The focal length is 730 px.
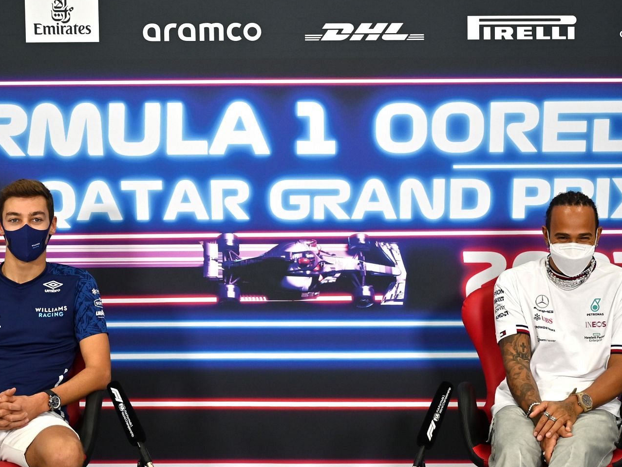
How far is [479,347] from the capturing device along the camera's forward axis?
2629 millimetres

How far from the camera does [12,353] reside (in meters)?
2.42

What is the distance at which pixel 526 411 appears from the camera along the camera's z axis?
93.7 inches

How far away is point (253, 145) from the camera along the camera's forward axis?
296 centimetres

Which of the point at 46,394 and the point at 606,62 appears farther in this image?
the point at 606,62

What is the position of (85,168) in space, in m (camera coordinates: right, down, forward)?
(-0.91, -0.26, 2.94)

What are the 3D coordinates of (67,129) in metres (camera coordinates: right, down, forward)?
(-0.99, -0.42, 2.94)

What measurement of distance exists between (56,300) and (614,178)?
7.26 feet

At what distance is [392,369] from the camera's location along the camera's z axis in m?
3.03

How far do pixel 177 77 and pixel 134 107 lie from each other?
0.69 feet

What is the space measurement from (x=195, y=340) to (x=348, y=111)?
3.69 ft

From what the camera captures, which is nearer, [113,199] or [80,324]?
[80,324]

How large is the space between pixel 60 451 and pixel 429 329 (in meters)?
1.53

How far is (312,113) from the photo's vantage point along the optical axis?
296 cm

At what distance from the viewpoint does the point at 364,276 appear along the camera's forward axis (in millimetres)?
2999

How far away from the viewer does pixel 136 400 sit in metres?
3.02

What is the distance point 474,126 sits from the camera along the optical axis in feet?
9.77

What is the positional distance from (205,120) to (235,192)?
0.31 metres

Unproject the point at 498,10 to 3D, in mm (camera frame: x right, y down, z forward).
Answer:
(755, -897, 2966)

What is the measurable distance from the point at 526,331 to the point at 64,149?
1903 mm

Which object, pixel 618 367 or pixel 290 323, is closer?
pixel 618 367
